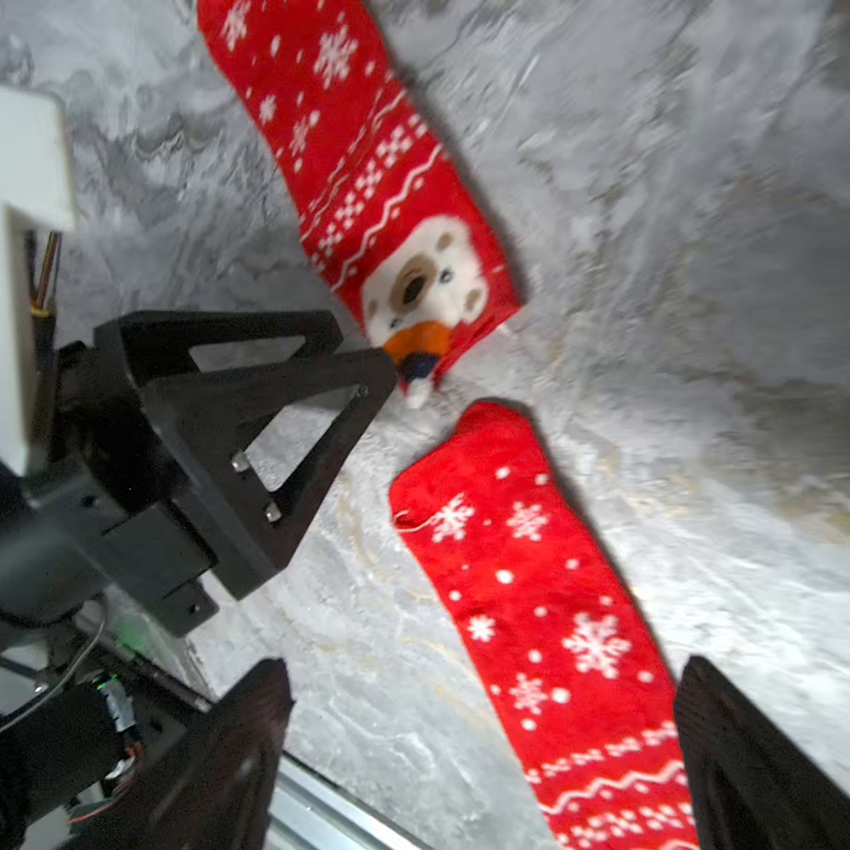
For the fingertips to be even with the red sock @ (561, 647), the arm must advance 3 inches.
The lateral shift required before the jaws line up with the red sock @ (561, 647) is 1 inch right.
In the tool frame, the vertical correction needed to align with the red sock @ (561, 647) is 3 inches down.
